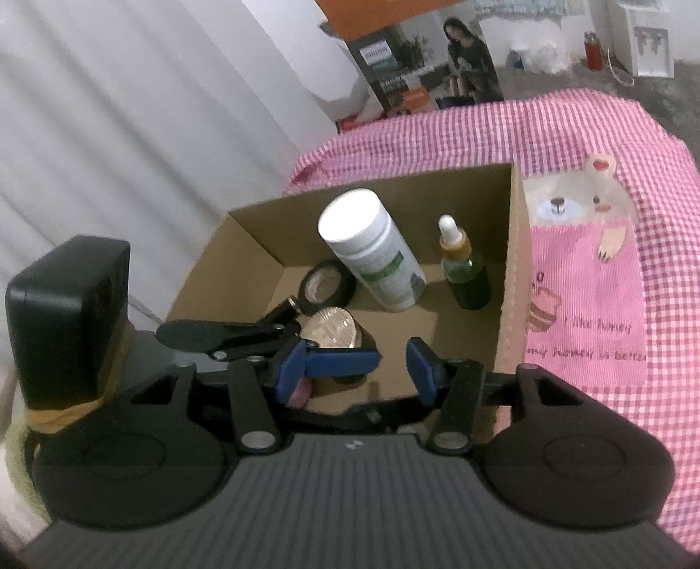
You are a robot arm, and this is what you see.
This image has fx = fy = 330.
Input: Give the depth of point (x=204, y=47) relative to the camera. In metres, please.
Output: About 1.082 m
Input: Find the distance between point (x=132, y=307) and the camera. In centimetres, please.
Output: About 98.4 cm
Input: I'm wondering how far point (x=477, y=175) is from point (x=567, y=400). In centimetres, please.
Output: About 19.1 cm
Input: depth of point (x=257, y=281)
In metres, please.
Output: About 0.392 m
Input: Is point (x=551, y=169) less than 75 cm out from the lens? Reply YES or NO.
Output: YES
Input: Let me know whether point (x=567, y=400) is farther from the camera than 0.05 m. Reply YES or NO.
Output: YES
